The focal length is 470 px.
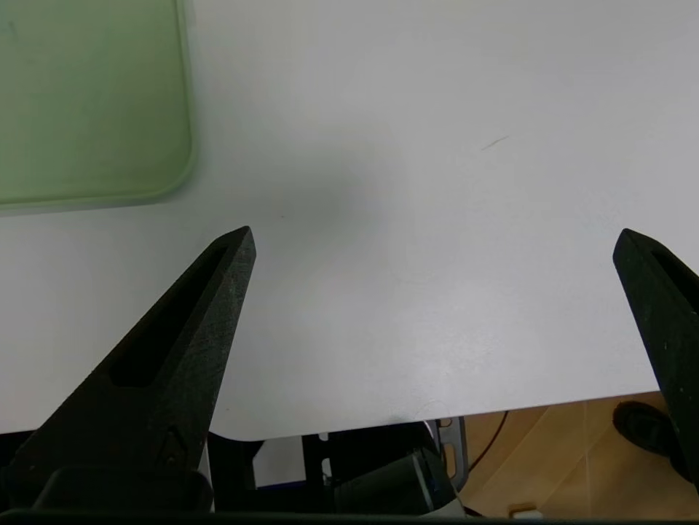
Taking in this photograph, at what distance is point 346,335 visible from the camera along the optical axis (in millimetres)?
327

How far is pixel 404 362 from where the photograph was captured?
32.8cm

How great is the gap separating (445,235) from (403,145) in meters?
0.068

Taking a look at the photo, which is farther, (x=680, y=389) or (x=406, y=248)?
(x=406, y=248)

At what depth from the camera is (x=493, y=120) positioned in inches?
12.66

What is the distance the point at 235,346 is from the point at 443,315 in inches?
5.66

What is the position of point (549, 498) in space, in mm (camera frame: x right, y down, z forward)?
(562, 662, 1271)

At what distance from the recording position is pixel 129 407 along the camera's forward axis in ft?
0.238

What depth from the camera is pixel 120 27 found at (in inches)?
12.50

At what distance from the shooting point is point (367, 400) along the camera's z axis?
329mm

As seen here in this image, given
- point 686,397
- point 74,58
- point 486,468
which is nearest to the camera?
point 686,397

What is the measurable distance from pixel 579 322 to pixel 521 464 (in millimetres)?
1122

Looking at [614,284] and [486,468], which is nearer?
[614,284]

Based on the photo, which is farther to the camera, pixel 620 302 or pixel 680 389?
pixel 620 302

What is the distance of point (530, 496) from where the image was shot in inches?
50.04

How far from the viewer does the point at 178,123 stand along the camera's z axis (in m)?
0.320

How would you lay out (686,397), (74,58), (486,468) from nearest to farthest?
(686,397), (74,58), (486,468)

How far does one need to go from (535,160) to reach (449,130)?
0.065 metres

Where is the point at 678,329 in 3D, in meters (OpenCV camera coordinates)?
(0.064, 0.013, 0.085)

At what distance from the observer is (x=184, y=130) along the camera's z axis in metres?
0.320

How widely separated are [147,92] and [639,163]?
34.3 centimetres

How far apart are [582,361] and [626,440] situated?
1204mm

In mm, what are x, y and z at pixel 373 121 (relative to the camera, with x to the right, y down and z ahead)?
(17, -96, 321)
